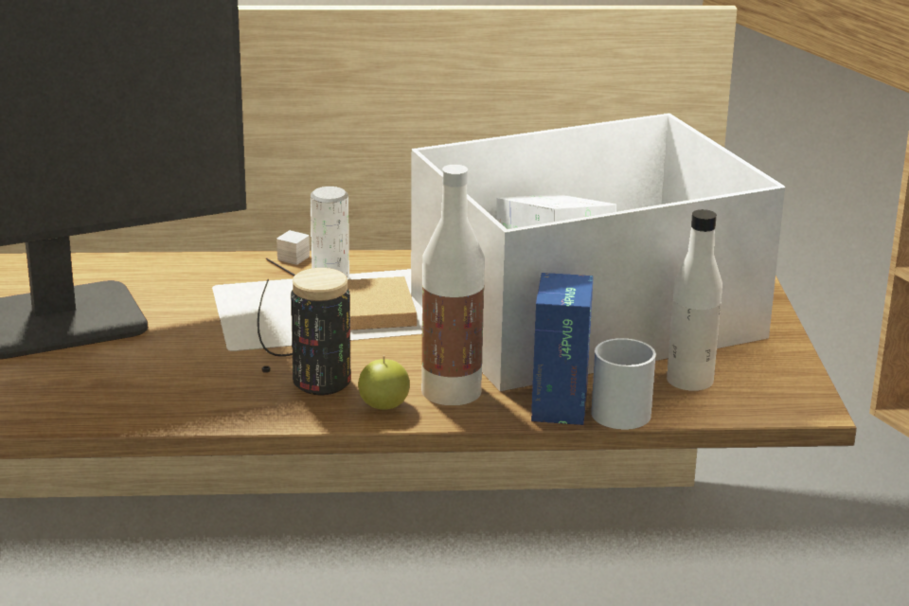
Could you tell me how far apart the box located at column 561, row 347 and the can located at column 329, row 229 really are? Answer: 0.48 metres
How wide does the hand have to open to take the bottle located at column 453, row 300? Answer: 0.07 metres
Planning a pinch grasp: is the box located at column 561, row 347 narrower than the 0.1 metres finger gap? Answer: yes
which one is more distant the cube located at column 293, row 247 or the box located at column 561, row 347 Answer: the cube
